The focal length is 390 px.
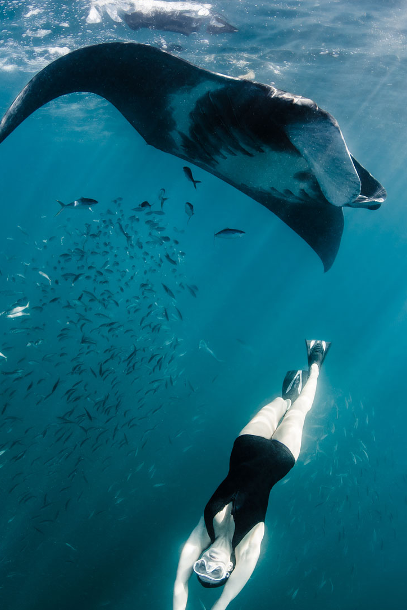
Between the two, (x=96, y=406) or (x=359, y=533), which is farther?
(x=359, y=533)

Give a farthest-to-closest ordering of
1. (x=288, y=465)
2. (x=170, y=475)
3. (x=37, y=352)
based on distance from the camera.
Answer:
(x=37, y=352), (x=170, y=475), (x=288, y=465)

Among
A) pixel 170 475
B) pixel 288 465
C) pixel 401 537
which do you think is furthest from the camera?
pixel 401 537

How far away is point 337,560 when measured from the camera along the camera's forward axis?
13.8 metres

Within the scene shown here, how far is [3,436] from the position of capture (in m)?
12.4

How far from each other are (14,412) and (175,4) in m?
12.9

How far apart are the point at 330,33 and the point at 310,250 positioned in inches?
1948

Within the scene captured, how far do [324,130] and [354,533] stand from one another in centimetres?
1717

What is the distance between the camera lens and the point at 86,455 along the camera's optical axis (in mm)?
11941

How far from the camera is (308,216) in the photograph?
546cm

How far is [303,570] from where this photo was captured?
40.7ft

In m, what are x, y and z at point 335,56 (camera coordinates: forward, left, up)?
(12.04, -3.90, 7.31)

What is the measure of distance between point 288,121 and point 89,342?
549 centimetres

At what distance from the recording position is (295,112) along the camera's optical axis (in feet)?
9.12

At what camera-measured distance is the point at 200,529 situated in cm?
342

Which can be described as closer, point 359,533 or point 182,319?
point 182,319

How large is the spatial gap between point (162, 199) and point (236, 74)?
1006 centimetres

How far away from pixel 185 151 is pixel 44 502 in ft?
26.3

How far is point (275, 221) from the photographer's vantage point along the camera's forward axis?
1862 inches

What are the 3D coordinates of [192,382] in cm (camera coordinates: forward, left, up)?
(2026, 60, -410)

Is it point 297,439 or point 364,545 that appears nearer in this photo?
point 297,439

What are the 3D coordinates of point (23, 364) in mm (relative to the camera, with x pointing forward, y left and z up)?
(15825, 7369, -2460)

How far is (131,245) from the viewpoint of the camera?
8.61 m
